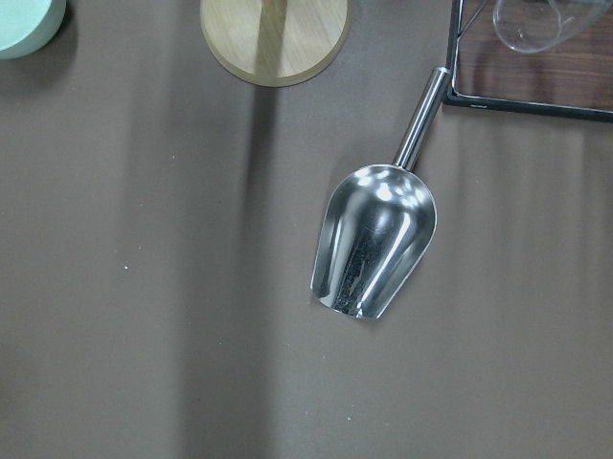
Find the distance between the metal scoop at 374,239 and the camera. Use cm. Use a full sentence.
The camera sees the metal scoop at 374,239 at a depth of 40.2 centimeters.

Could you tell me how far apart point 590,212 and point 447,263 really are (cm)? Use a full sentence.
Point 590,212 and point 447,263 sit about 14.7 centimeters from each other.

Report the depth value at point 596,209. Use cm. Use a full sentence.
The camera sees point 596,209 at a depth of 42.9 centimeters.

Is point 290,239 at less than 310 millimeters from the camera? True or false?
false

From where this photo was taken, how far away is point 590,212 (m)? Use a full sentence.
The camera sees point 590,212 at a depth of 0.429 meters.

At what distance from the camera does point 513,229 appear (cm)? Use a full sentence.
Point 513,229 is at a depth of 43.1 centimeters.

